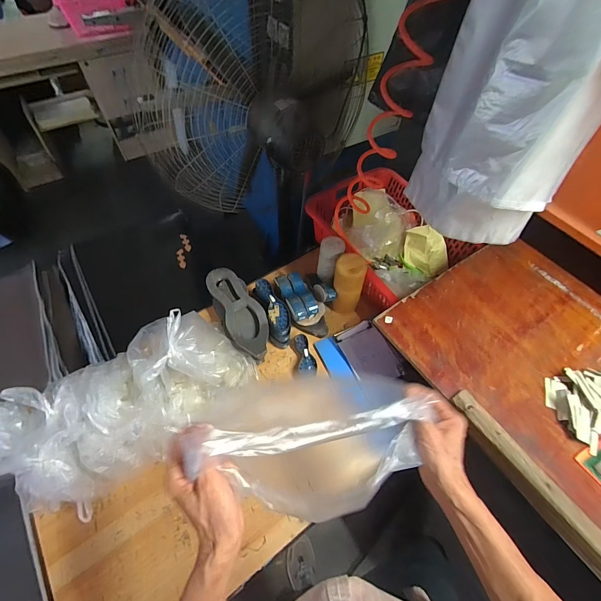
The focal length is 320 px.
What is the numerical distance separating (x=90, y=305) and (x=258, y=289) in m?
1.020

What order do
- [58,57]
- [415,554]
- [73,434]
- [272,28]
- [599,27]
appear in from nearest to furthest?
1. [599,27]
2. [73,434]
3. [415,554]
4. [272,28]
5. [58,57]

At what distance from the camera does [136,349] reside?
745mm

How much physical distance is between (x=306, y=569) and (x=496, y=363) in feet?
3.370

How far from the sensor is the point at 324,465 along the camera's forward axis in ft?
2.292

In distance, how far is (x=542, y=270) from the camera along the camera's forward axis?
30.63 inches

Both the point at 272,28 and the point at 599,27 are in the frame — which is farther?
the point at 272,28

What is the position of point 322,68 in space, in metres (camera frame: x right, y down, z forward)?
(0.062, -0.648, 0.896)

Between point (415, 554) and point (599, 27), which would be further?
point (415, 554)

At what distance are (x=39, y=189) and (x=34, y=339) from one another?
140.8 centimetres

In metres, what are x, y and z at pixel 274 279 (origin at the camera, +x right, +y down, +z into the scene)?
(-0.075, -0.059, 0.914)

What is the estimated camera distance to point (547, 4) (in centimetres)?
32.3

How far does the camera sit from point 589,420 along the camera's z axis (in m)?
0.573

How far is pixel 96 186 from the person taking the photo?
226.5 centimetres

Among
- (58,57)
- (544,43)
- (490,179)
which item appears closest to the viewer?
(544,43)

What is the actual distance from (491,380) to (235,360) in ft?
1.839

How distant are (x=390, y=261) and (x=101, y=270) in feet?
4.460

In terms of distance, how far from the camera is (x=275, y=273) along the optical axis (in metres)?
1.024

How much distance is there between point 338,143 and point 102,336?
122.4cm

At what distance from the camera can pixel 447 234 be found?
537 millimetres

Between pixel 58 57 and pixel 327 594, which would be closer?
pixel 327 594

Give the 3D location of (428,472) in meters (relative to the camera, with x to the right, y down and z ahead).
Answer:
(0.167, 0.225, 0.420)

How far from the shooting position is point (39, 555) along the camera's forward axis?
64.4cm
